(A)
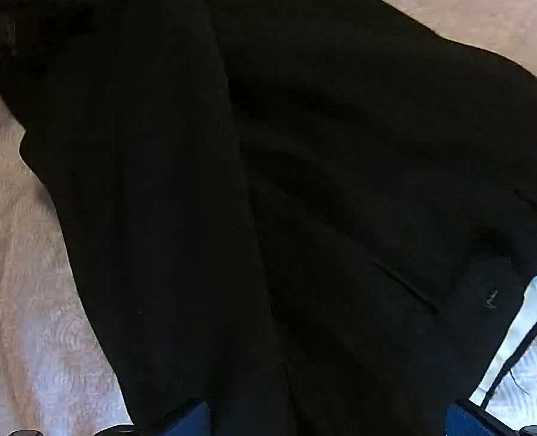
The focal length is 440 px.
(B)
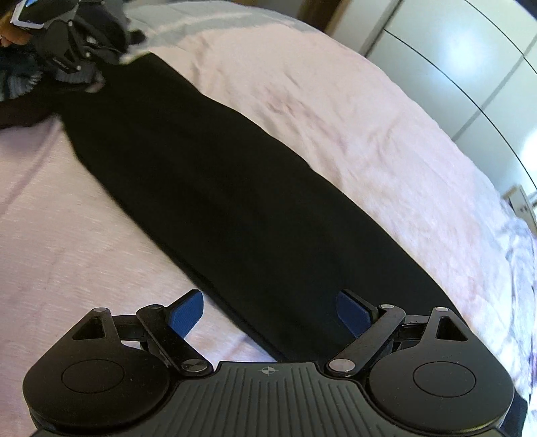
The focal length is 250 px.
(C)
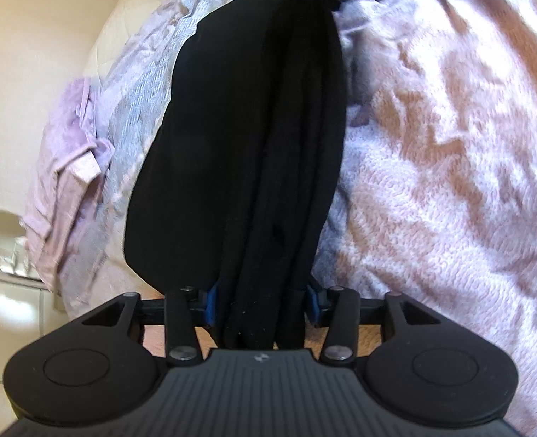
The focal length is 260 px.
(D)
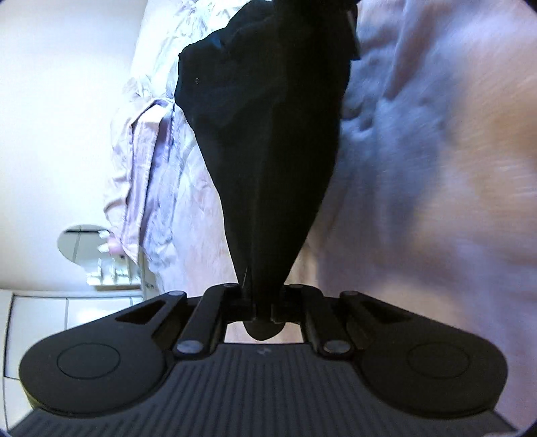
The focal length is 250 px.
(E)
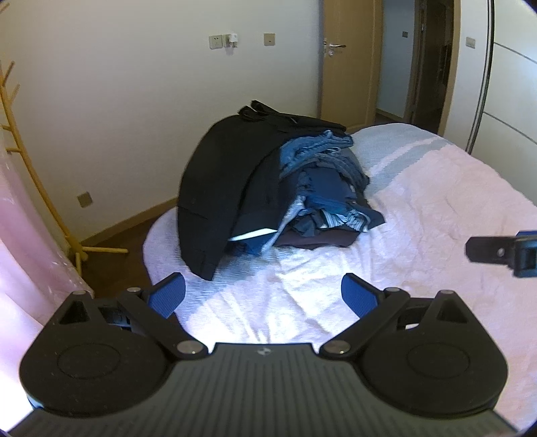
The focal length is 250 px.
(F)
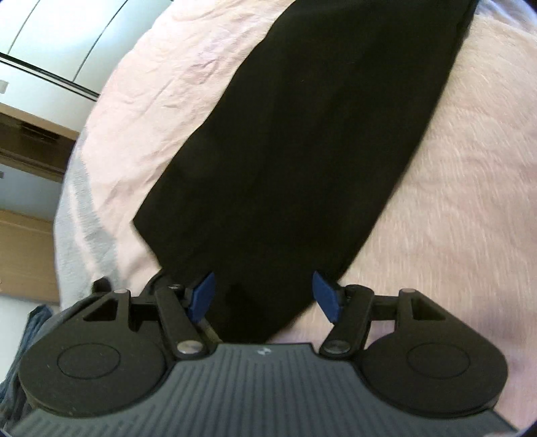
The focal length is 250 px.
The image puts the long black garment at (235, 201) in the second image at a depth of 0.279 meters.
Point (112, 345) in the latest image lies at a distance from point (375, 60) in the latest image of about 0.229 meters.
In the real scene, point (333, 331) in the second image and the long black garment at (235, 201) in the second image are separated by 0.180 meters, point to point.
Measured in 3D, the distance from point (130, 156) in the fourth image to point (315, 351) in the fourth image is 0.905 meters.
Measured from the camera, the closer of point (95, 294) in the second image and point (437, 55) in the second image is point (95, 294) in the second image.
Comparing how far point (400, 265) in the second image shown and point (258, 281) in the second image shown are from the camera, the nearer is point (258, 281) in the second image shown.
